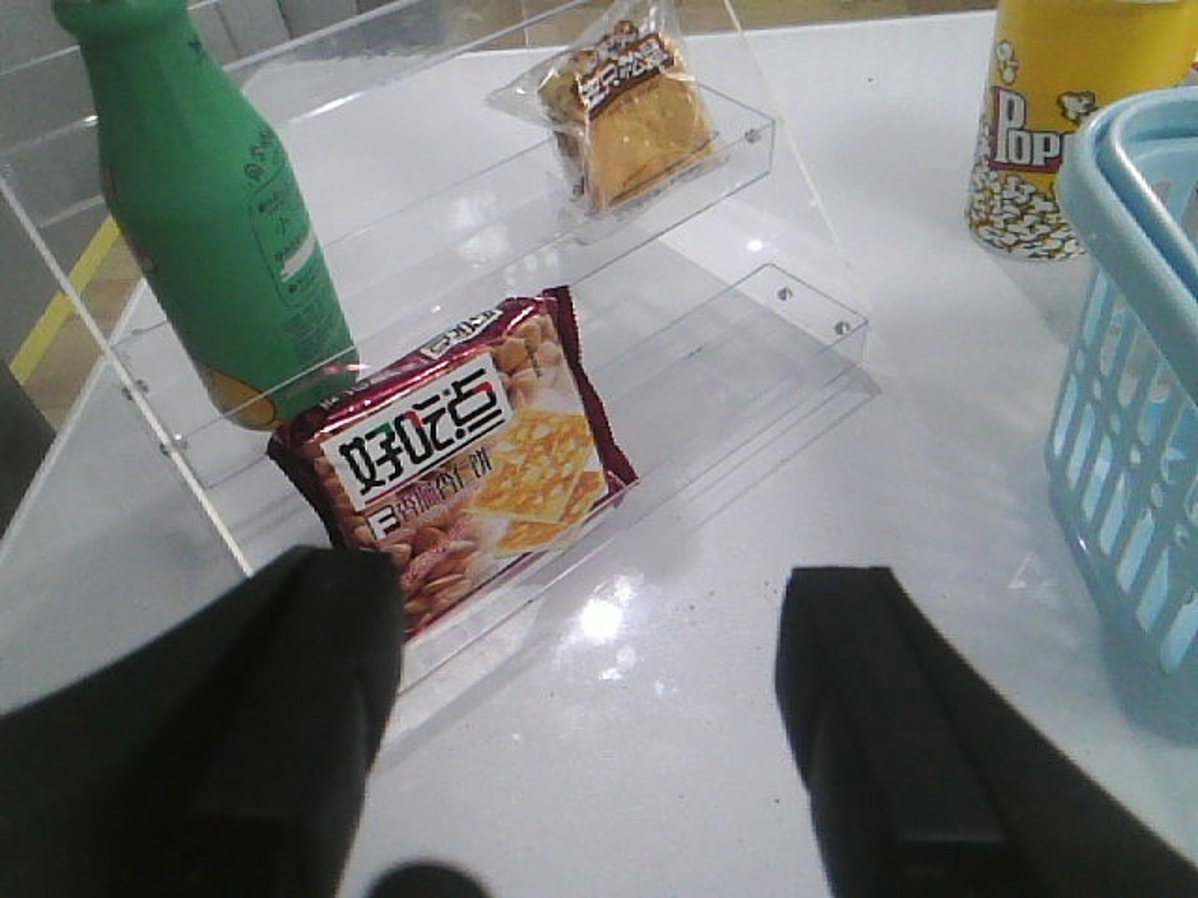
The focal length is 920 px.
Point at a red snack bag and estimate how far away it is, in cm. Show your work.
Position in the image: (463, 463)
Endpoints: (331, 539), (592, 389)
Apparent size = √((592 − 331)² + (539 − 389)²) = 301 px
Real size ≈ 13.6 cm
Distance from the camera = focal length × real size ÷ apparent size = 920 × 13.6 ÷ 301 = 41.6 cm
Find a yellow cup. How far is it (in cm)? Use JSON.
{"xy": [1067, 57], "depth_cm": 49.1}
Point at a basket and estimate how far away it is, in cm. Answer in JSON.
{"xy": [1120, 449], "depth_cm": 37.7}
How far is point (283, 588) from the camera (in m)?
0.102
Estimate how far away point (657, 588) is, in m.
0.445
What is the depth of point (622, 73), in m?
0.448
